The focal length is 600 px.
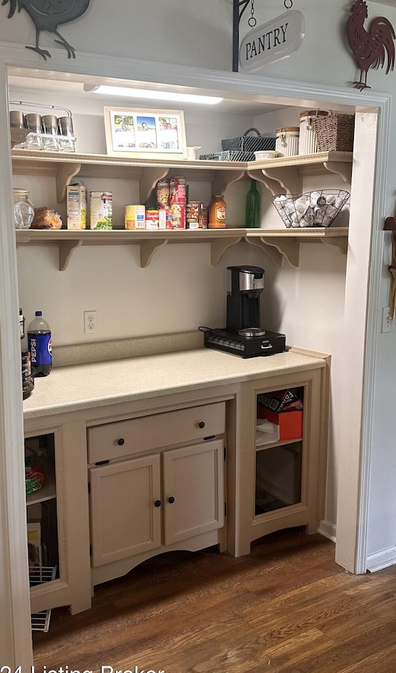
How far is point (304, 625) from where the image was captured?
94.0 inches

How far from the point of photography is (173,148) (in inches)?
111

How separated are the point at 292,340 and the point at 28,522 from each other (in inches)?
62.8

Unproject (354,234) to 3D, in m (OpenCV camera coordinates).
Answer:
(0.67, -0.44, 2.57)

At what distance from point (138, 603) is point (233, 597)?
400mm

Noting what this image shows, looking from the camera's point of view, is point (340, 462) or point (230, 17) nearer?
point (230, 17)

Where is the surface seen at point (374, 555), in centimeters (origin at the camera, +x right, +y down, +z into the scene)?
(81, 100, 280)

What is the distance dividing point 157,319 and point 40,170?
95 centimetres

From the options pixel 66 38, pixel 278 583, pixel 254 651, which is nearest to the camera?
pixel 66 38

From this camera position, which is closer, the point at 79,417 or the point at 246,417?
the point at 79,417

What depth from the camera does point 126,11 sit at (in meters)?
1.79

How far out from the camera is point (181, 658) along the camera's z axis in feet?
7.22

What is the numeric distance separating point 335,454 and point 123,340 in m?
1.19

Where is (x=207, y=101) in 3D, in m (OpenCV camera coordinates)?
(0.05, -1.09, 2.74)

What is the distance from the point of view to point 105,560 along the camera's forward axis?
8.16 ft

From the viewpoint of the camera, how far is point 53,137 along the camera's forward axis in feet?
8.10

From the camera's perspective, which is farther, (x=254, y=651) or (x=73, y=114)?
(x=73, y=114)

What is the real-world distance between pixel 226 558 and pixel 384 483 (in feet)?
2.65

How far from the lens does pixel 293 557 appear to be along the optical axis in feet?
9.42

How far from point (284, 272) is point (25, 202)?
1440 millimetres

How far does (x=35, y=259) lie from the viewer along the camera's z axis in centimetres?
270

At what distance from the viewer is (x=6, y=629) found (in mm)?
1889

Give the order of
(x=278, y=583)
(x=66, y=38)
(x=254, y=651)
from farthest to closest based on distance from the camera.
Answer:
(x=278, y=583) > (x=254, y=651) > (x=66, y=38)
